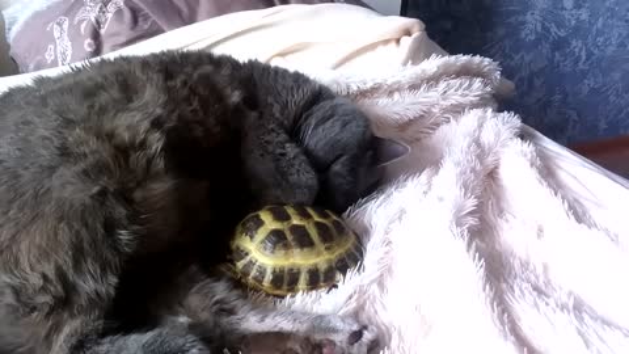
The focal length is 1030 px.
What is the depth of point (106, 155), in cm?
89.2
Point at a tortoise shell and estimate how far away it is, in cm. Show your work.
Location: (292, 249)
Edge pixels: (232, 252), (361, 248)
Size in pixels = √((361 − 232)² + (252 − 248)²) = 129 px
Actual size ≈ 11.5 cm
Distance = focal length × actual size / size in pixels = 1030 × 11.5 / 129 = 91.8 cm
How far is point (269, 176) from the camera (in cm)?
102.3
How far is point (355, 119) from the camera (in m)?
1.071
